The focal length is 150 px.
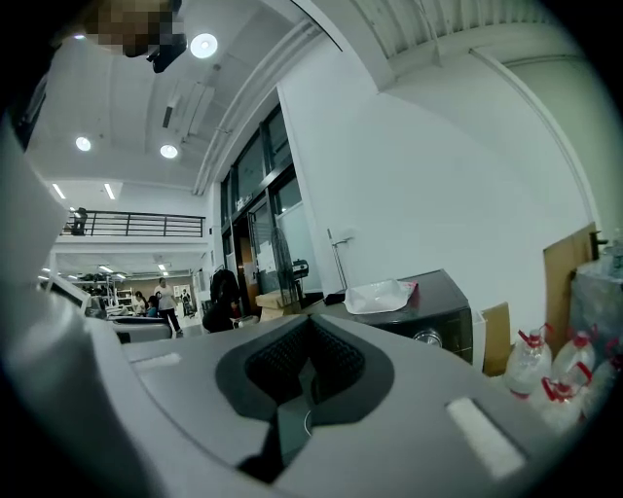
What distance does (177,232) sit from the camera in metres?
3.833

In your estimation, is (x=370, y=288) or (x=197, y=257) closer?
(x=370, y=288)

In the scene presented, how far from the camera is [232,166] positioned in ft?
12.398

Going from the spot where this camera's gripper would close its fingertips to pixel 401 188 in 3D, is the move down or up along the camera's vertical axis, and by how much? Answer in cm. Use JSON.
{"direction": "up", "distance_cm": 44.2}

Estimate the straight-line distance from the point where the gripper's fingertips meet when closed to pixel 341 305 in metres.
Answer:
0.499

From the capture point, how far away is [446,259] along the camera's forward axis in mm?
726

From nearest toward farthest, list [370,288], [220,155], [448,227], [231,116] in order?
[370,288] → [448,227] → [231,116] → [220,155]

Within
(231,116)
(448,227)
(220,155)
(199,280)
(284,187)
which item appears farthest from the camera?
(199,280)

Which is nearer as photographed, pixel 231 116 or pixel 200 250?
pixel 231 116

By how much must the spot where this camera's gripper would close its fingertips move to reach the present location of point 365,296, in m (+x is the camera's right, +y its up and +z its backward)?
(0.160, -0.096, -0.284)

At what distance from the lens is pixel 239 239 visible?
3343mm

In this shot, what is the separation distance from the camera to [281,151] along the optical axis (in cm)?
242.9

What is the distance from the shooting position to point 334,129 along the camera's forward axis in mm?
1237

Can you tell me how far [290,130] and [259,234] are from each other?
5.968 feet

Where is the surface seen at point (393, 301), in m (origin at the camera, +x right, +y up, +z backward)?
(0.218, -0.153, -0.347)

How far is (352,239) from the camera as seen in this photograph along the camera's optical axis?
45.39 inches

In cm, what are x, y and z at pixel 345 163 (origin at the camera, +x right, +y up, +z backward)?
(29.3, 69.9, -118.0)

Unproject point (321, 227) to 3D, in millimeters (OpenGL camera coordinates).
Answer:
(94, 153, -1351)

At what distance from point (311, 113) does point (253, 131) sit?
2.442 m

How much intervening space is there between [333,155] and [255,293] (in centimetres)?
288.5

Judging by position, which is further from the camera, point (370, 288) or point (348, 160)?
point (348, 160)

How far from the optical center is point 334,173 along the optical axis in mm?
1255

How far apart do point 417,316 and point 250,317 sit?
1909mm

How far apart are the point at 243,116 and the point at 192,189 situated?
343.3 cm

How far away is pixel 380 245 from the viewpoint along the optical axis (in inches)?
39.87

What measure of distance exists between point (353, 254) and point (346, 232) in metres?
0.188

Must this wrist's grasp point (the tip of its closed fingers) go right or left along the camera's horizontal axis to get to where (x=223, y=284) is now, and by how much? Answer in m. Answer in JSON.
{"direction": "left", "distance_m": 1.834}
